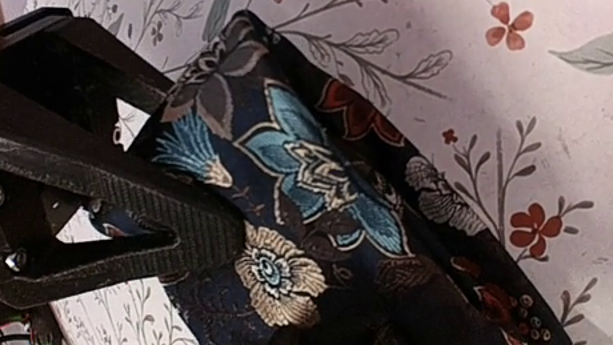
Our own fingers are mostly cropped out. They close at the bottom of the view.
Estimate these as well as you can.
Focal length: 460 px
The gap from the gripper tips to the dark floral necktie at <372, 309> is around 15 mm.
